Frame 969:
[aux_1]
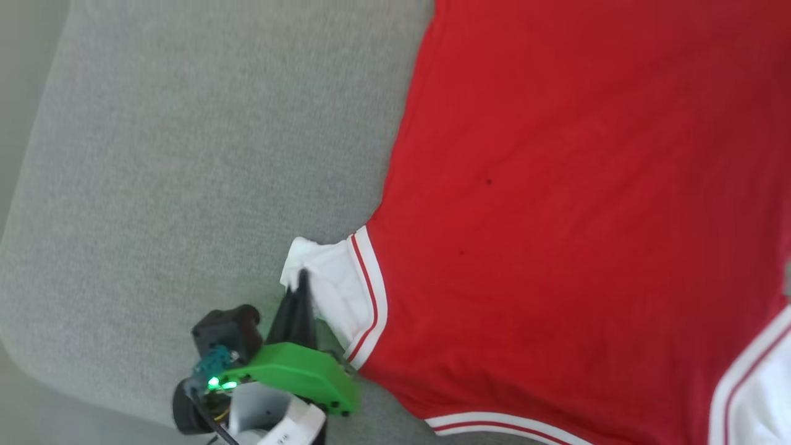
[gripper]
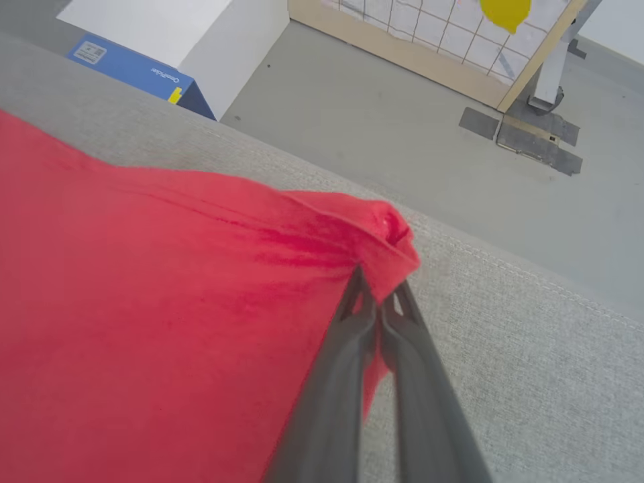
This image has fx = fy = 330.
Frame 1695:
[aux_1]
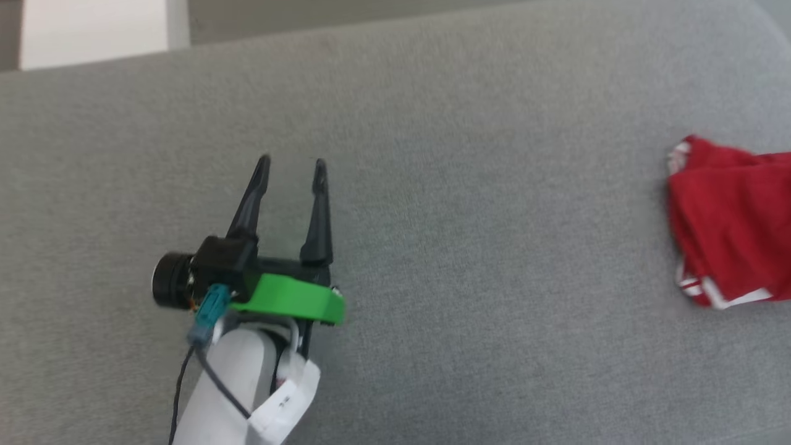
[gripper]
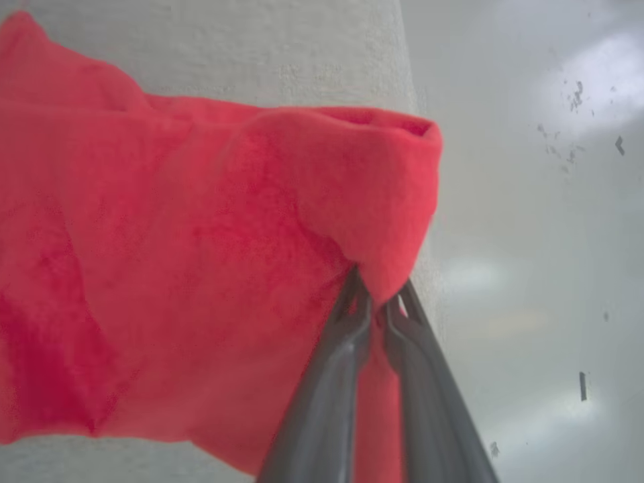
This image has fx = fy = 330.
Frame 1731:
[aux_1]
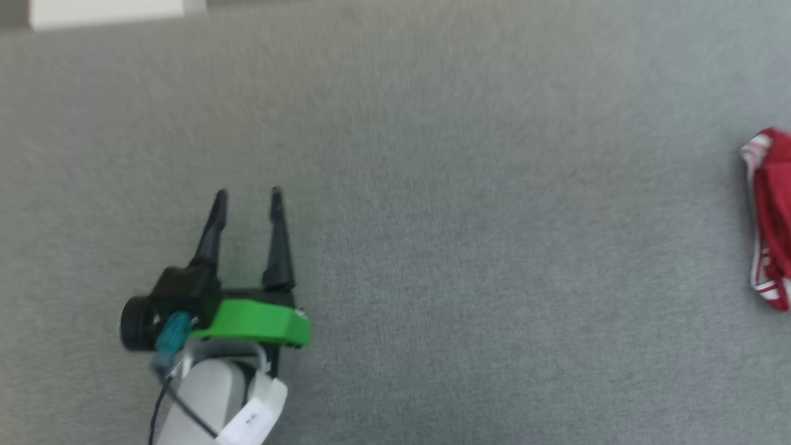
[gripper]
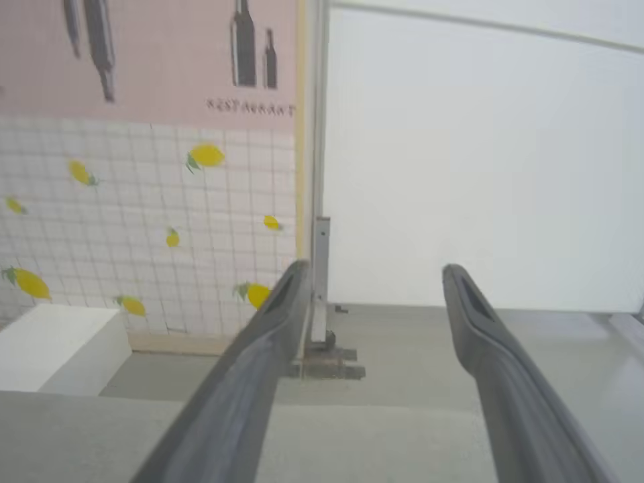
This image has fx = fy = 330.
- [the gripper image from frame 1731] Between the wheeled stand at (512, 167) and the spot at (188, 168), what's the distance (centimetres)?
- Approximately 83.2 centimetres.
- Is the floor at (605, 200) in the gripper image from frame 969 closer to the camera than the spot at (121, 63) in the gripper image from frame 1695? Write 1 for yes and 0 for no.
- 0
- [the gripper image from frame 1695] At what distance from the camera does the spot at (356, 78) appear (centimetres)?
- Approximately 23.4 centimetres.
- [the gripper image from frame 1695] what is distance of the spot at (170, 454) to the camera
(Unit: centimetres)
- Approximately 18.1 centimetres.
